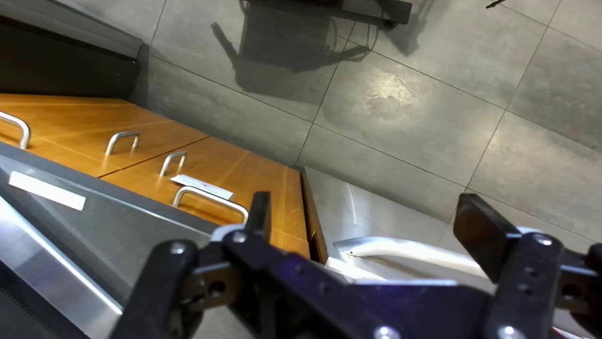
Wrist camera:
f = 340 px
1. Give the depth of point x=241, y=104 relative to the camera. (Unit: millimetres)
approx. 1068 mm
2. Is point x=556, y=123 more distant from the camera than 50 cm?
yes
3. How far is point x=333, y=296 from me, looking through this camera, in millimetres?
approx. 82 mm
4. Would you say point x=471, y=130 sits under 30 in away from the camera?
no
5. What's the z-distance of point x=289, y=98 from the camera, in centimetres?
approx. 106.6 cm
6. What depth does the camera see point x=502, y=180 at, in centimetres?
approx. 113.1 cm
